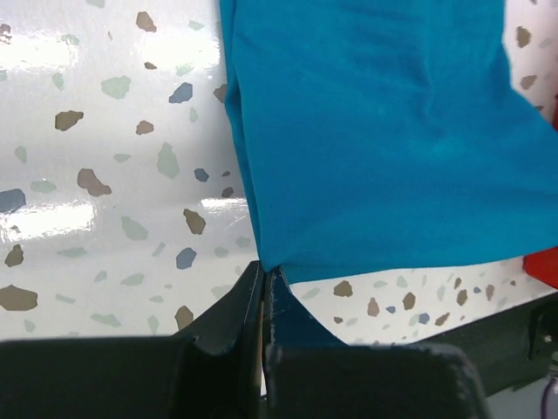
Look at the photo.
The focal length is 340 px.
[request] Looking at this photo, what's the depth of the surface at (x=403, y=29)?
(a) 22.9 cm
(b) 11.6 cm
[reply] a
[request] Along the viewing direction, how far away is the surface at (x=148, y=59)?
(a) 18.6 cm
(b) 12.3 cm
[reply] a
[request] Compute the depth of the surface at (x=276, y=302) in camera coordinates.
(a) 16.6 cm
(b) 9.6 cm
[reply] b
[request] What's the range from the camera to the surface at (x=139, y=292)?
(a) 10.0 cm
(b) 21.9 cm
[reply] b
